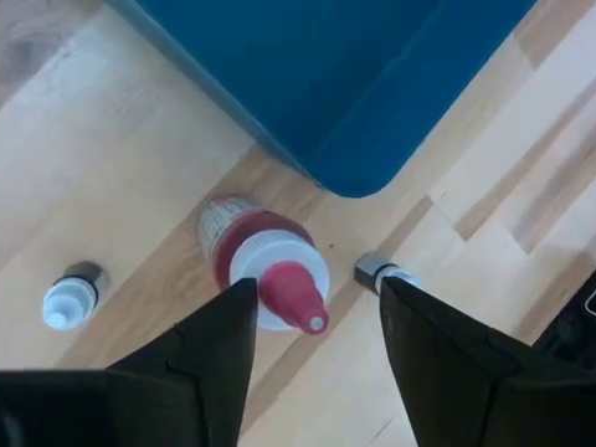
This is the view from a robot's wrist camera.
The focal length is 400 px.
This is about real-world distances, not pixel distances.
The direct distance between the spot at 415,200 and the spot at 445,25 works out to 0.091 metres.
As far as I can tell, the spot at 65,267 is 0.182 metres from the camera.
Measured from the camera, the spot at 445,25 is 0.201 metres away.
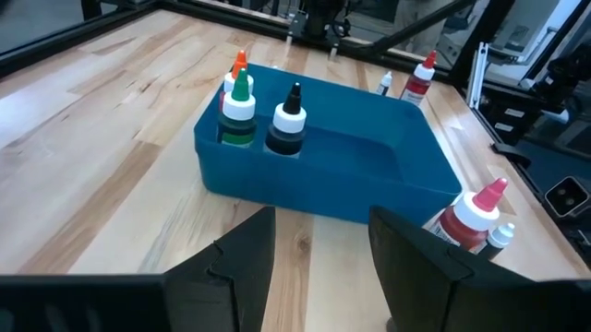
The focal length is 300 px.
The direct distance between the spot at 401,62 and the spot at 332,308 works out to 0.653 metres.
As far as I can tell, the spot at 351,161 is 0.392 metres from the camera.
Measured from the camera, the spot at 332,308 is 0.237 metres away.
